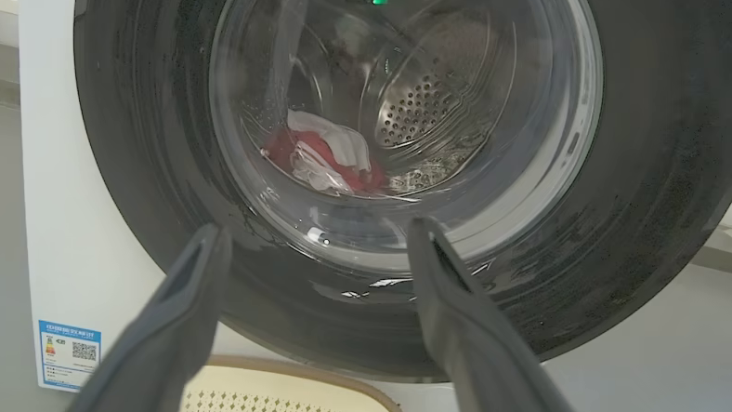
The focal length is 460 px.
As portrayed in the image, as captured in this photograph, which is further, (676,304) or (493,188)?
(676,304)

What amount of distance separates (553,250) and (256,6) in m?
0.307

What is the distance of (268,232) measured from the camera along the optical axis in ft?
1.289

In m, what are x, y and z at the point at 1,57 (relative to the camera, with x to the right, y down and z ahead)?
(-0.841, -0.338, 0.934)

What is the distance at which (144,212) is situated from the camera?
35.4cm

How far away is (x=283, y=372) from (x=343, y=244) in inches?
6.79

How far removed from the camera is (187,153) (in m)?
0.349

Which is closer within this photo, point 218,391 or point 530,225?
point 530,225

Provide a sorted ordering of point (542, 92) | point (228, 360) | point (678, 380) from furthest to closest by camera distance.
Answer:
point (678, 380) → point (228, 360) → point (542, 92)

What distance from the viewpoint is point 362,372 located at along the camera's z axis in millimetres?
405

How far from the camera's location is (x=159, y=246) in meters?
0.370

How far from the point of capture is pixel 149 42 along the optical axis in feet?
0.966

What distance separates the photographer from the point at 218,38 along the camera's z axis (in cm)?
32.7

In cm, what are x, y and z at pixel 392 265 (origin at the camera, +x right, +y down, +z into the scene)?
(2.4, 5.4, 42.4)

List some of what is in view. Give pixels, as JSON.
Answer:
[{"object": "steel drum", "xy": [426, 99]}]

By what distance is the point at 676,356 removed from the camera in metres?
0.965

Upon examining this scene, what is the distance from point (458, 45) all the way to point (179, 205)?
26.5 centimetres

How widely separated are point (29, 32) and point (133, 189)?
0.455ft
